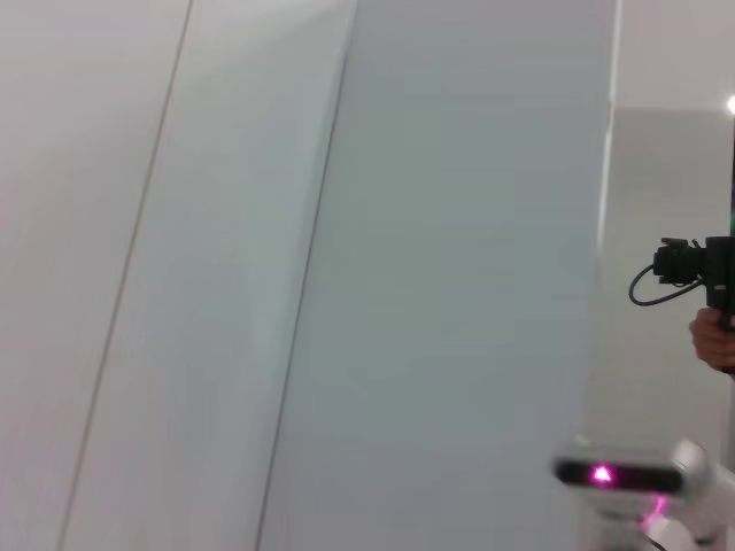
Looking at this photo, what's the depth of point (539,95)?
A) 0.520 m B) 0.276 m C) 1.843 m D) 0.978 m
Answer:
D
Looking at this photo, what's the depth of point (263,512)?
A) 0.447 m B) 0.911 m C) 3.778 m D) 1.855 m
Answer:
B
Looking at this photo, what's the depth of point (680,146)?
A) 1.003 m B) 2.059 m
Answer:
B
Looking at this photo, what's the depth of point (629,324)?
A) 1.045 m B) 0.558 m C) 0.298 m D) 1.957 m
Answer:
D
